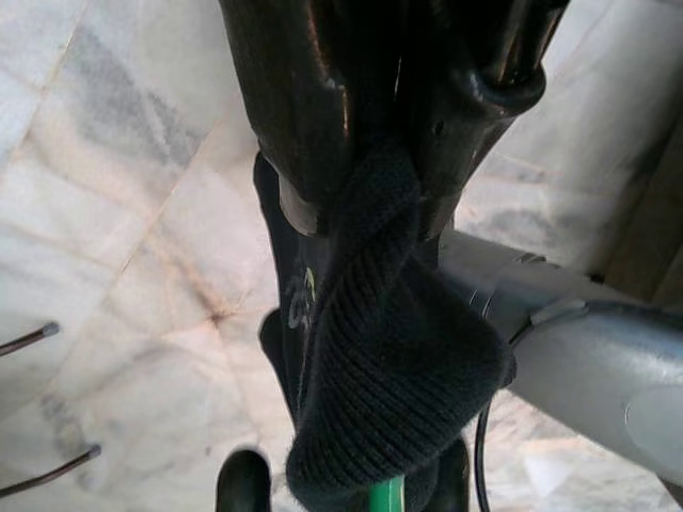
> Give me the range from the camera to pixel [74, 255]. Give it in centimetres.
84.5 cm.
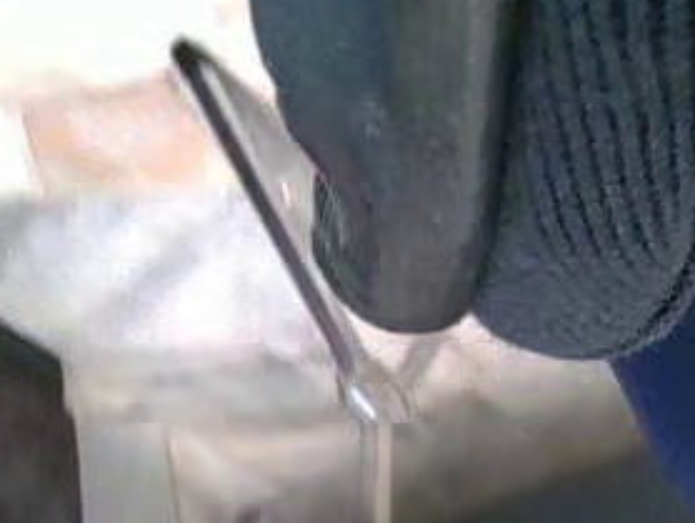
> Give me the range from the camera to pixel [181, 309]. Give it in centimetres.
125.4 cm.
